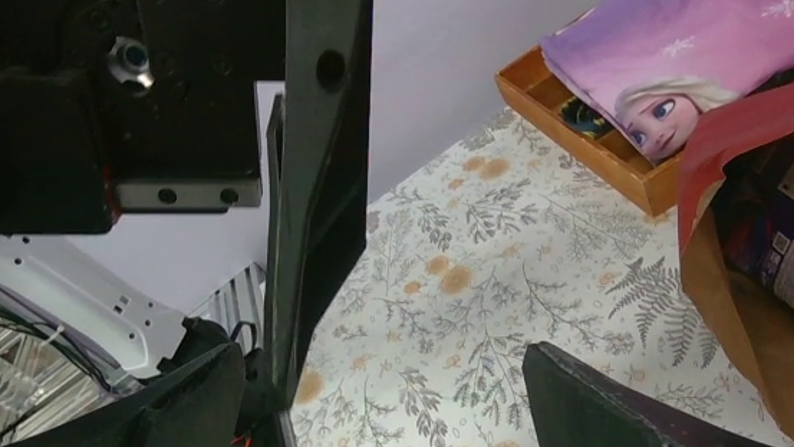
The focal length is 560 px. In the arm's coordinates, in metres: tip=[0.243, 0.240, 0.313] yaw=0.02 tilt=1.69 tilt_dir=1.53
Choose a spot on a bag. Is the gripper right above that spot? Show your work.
Bag: pixel (778, 351)
Where the gripper would land: (384, 352)
Gap right in the image ≈ 0.138 m
Gap up in the image ≈ 0.141 m
Image right, in the arm's axes = (cos(yaw), sin(yaw)) = (cos(0.02), sin(0.02)) = (1.000, 0.020)
Image up, in the arm's axes = (-sin(yaw), cos(yaw)) = (-0.020, 1.000)
Move = gap right × image right + gap up × image up = 0.138 × (1.000, 0.020) + 0.141 × (-0.020, 1.000) = (0.135, 0.144) m
Goal = tip + move = (0.243, 0.240) + (0.135, 0.144) = (0.378, 0.384) m
Distance to move = √(0.135² + 0.144²) = 0.197 m
Lined up (within 0.02 m)? 0.197 ≥ 0.02, so no
